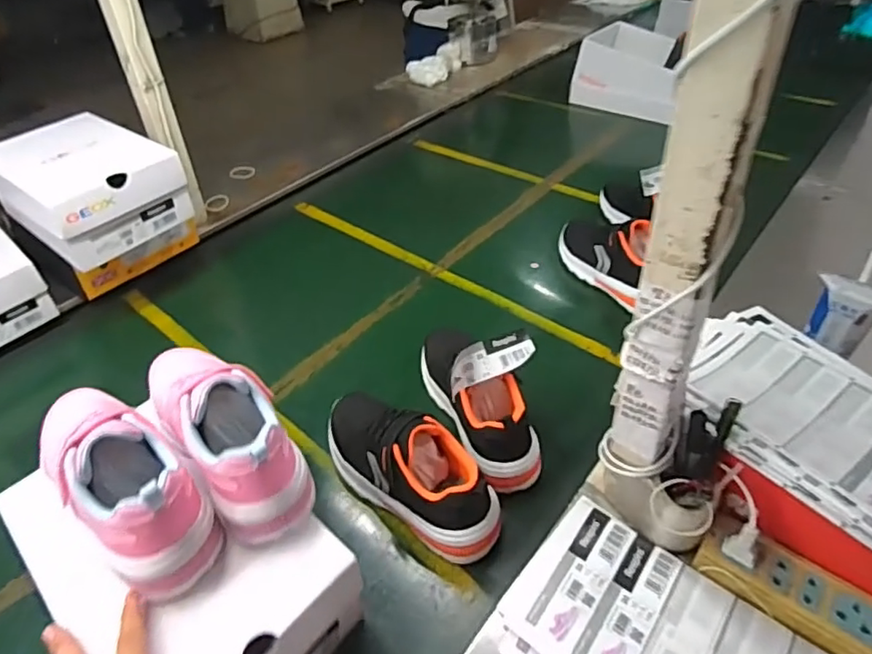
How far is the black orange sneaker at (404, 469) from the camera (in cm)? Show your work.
Opposite edges: (331, 410), (499, 535)
Actual size across the line of sight ≈ 22.2 cm
Size in pixels = √((499 - 331)² + (535 - 410)²) = 209 px
Focal length ≈ 570 px
Depth = focal length × actual size / size in pixels = 570 × 22.2 / 209 = 60.5 cm
